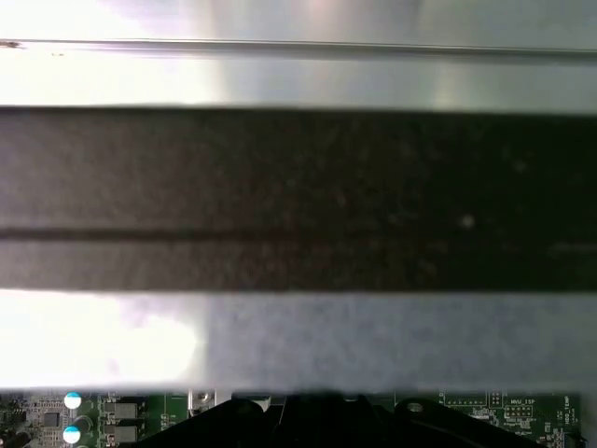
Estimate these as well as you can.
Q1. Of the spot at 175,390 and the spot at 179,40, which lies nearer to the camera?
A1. That would be the spot at 175,390.

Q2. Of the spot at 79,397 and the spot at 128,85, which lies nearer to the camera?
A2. That would be the spot at 79,397.

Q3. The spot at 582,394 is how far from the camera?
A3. Roughly 6.9 inches from the viewpoint.

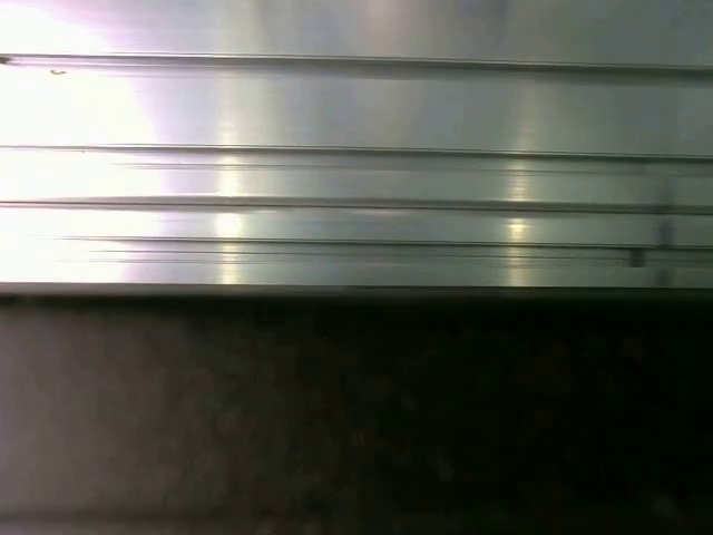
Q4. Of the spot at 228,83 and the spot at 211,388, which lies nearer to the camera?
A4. That would be the spot at 211,388.

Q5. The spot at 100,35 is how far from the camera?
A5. Roughly 7.5 inches from the viewpoint.

